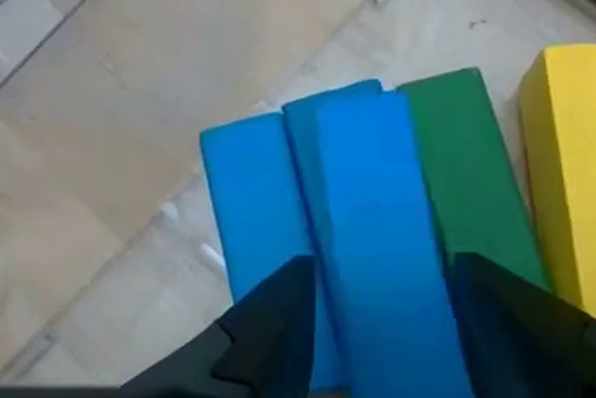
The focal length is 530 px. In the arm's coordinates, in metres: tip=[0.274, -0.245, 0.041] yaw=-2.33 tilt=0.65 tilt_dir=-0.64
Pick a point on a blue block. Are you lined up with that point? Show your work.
Blue block: pixel (376, 255)
Where the gripper would land, going straight down: (385, 281)
Offset right in the picture ≈ -0.002 m
Offset up in the picture ≈ 0.006 m
Picture right, in the arm's axes = (cos(yaw), sin(yaw)) = (cos(-2.33), sin(-2.33)) = (-0.688, -0.725)
Picture up, in the arm's axes = (-sin(yaw), cos(yaw)) = (0.725, -0.688)
Move = offset right · picture right + offset up · picture up = -0.002 · (-0.688, -0.725) + 0.006 · (0.725, -0.688) = (0.006, -0.003) m
New position = tip + move = (0.274, -0.245) + (0.006, -0.003) = (0.280, -0.248) m
Distance to move = √(0.006² + (-0.003)²) = 0.007 m
Lined up (within 0.02 m)? 0.007 < 0.02, so yes
